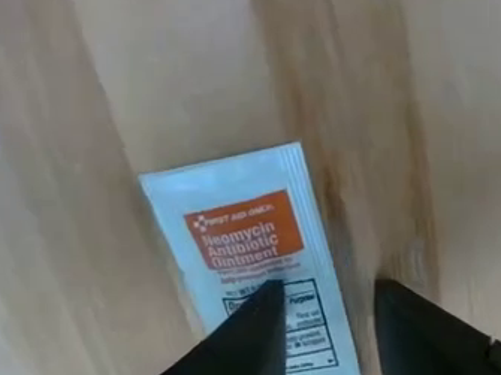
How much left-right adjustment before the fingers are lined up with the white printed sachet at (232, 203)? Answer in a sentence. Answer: The lateral offset of the white printed sachet from the gripper fingertips is 0.02 metres to the left.
